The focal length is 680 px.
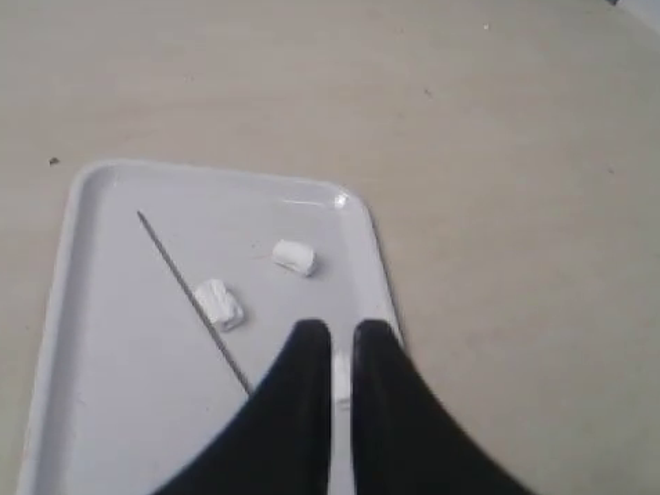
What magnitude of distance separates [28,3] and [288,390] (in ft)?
1.776

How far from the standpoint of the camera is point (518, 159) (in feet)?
1.977

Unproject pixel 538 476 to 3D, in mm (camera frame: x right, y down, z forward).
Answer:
(116, 126, 392)

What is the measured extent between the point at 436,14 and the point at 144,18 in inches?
13.57

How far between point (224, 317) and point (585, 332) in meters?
0.257

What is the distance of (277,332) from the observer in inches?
15.69

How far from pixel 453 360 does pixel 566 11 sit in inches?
25.20

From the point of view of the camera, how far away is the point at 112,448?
0.330 metres

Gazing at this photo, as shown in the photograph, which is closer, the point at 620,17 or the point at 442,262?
the point at 442,262

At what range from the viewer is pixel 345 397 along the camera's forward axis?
11.2 cm

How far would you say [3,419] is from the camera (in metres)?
0.326

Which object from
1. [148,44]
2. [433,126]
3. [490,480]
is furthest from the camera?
[433,126]

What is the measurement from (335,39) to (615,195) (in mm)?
297

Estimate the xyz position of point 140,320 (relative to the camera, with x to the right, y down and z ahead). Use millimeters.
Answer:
(-103, 39, 376)

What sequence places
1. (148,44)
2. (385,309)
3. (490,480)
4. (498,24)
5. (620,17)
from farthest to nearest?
1. (620,17)
2. (498,24)
3. (148,44)
4. (385,309)
5. (490,480)

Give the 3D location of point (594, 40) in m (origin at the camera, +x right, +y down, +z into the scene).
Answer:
(0.334, -0.261, 0.844)

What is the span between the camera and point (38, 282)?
1.231ft

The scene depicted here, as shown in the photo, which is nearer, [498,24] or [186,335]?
[186,335]

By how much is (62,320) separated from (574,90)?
0.586m

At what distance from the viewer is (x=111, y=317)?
0.372m

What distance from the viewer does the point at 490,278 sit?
1.601 ft

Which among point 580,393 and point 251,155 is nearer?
point 580,393

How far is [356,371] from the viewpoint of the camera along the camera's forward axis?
3.95 inches
